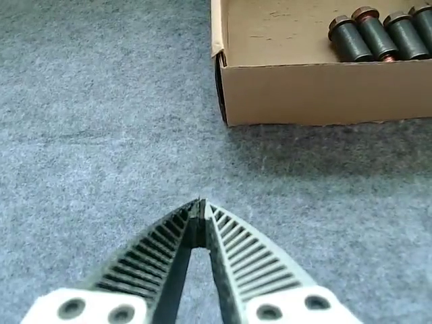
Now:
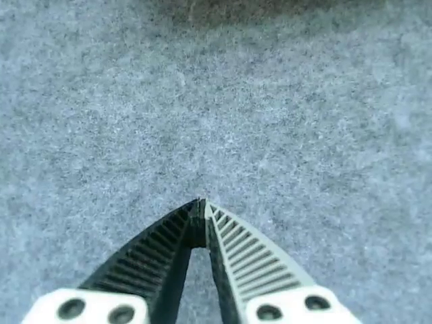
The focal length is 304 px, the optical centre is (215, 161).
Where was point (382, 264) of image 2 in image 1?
out of view
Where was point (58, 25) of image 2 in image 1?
[163, 156]
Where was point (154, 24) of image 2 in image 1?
[233, 167]
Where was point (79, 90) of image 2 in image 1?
[168, 206]
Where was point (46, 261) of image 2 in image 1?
out of view
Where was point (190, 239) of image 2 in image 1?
on the gripper
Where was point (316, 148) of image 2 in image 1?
[358, 290]
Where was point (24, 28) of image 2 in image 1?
[138, 154]
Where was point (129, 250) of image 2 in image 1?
on the gripper
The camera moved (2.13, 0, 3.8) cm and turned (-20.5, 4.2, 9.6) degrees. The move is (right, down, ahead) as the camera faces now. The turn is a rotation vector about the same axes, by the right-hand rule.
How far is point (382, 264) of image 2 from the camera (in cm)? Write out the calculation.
Same point in image 1: out of view, so can't triangulate
Estimated depth: about 12.6 cm
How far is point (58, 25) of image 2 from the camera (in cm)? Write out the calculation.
Same point in image 1: (163, 156)
Lens distortion: small
Corrected for the turn = (163, 156) rotated by (20.5, -4.2, -9.6) degrees = (125, 53)
Parallax in x = 125 - 58 = 67 px
Pixels from centre = 125 - 215 = -90 px
Depth = (focal length * move right - pixels from centre * move ahead) / parallax = (304 * 2.13 - (-90) * 3.8) / 67 = (647.52 - (-342)) / 67 = 989.52 / 67 = 14.8 cm
